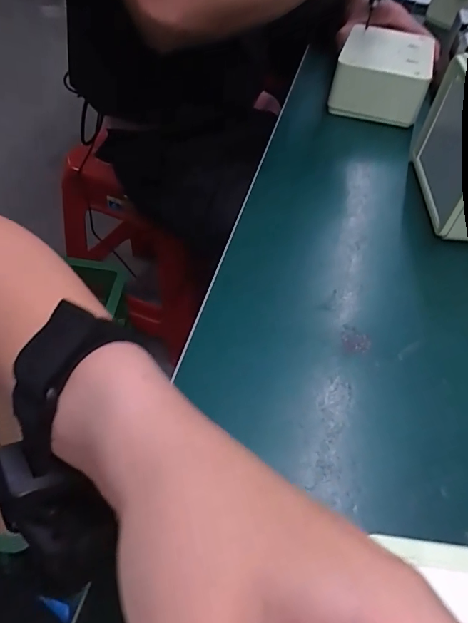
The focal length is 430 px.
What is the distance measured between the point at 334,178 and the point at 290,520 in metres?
0.487

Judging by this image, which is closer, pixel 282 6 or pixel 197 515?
pixel 197 515

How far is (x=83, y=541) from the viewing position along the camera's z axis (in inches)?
6.62

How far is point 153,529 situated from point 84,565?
3.26 inches

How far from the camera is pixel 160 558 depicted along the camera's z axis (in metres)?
0.104

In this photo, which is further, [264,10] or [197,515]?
[264,10]

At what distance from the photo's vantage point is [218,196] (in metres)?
0.698

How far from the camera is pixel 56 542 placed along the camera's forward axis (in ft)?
0.547

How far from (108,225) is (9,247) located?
724 millimetres

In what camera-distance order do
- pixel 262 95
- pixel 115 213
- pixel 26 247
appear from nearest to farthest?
pixel 26 247
pixel 262 95
pixel 115 213

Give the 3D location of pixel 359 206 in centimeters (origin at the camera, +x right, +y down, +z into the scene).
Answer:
(15.7, -13.2, 54.5)

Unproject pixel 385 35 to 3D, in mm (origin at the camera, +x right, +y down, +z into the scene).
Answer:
(191, -348, 546)

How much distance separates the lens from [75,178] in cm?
85.5

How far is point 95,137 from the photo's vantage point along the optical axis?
79.3cm

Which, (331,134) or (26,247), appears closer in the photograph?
(26,247)

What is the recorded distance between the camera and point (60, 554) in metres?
0.166

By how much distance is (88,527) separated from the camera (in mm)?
169

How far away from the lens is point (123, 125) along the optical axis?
26.95 inches

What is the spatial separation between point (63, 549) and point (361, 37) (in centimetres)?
64.0

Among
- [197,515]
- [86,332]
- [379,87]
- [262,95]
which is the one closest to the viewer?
[197,515]

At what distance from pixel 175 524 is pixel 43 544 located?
0.090 m

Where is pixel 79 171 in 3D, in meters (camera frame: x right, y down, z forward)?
(-0.303, -0.275, 0.850)

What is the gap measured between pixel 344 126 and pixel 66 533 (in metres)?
0.509
